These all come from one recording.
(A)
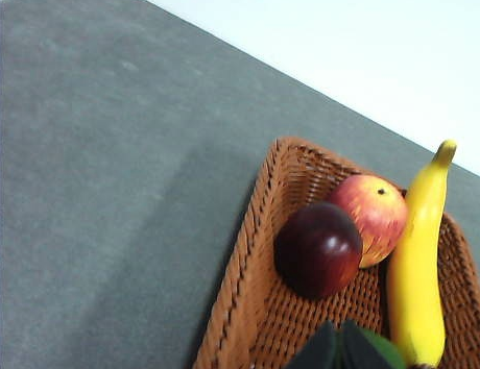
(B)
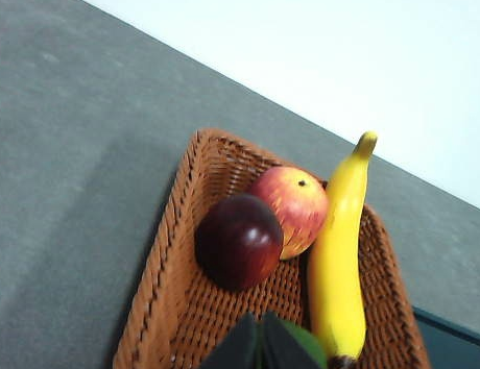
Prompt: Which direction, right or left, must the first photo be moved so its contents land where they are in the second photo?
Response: left

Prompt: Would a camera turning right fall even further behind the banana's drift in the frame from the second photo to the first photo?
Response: no

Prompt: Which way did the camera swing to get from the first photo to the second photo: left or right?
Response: right

